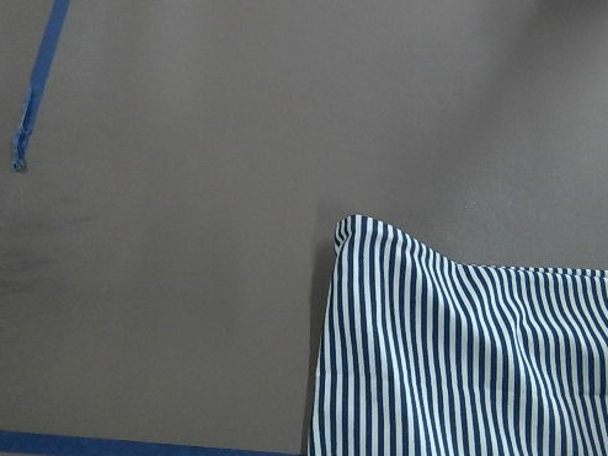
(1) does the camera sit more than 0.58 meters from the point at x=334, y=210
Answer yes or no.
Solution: No.
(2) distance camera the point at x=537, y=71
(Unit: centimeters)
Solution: 40.1 centimeters.
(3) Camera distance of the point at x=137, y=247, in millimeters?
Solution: 323 millimeters.
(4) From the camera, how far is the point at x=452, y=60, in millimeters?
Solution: 396 millimeters.
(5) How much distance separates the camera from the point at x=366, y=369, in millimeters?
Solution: 308 millimeters.
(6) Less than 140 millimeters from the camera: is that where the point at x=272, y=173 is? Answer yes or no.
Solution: No.
